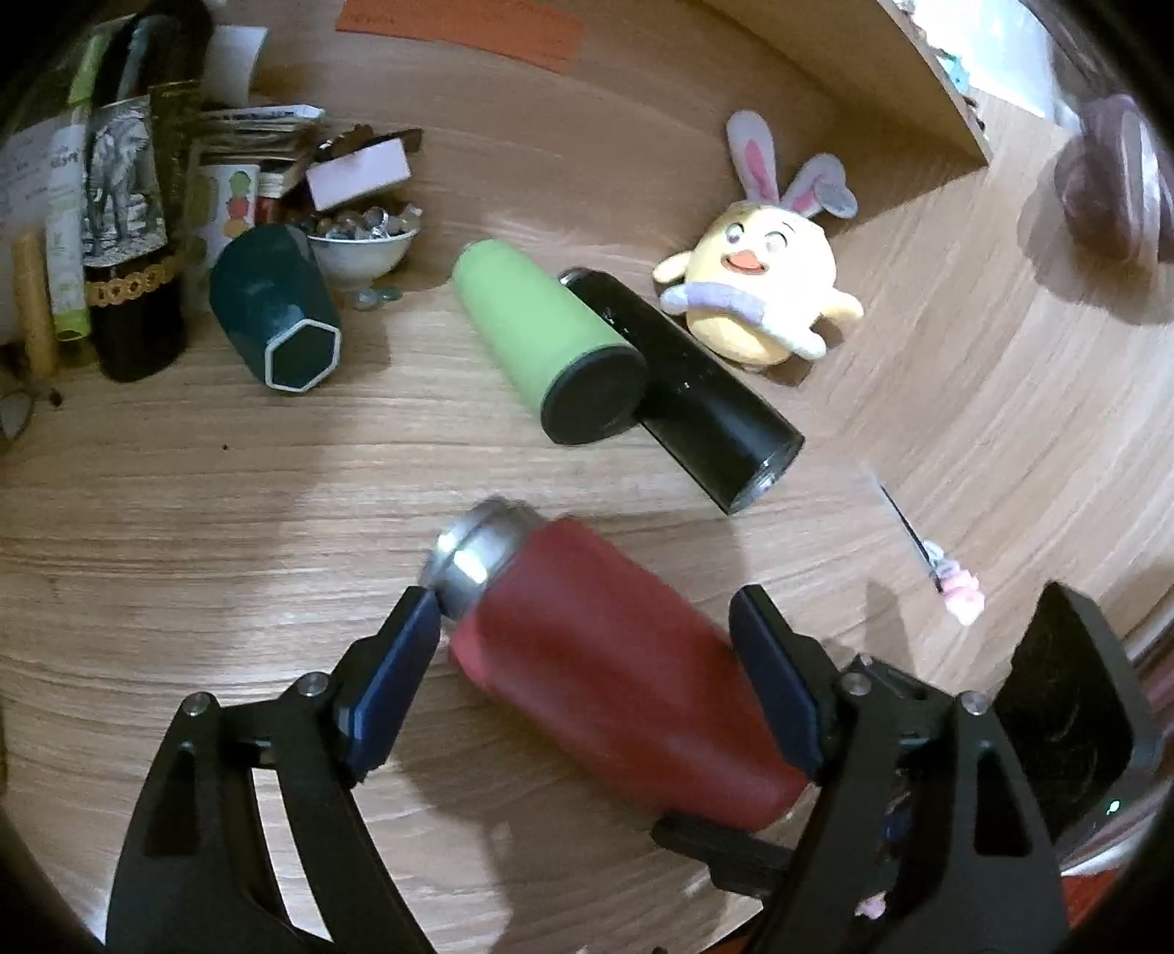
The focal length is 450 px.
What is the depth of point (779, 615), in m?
0.097
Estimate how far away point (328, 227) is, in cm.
23.9
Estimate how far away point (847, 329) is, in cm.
41.3
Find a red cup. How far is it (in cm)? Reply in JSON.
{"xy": [610, 676], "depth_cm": 10.6}
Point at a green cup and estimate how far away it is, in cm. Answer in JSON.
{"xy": [544, 329], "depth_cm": 23.0}
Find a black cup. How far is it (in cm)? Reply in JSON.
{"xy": [690, 388], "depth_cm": 24.9}
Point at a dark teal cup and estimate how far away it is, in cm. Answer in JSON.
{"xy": [276, 315], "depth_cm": 16.7}
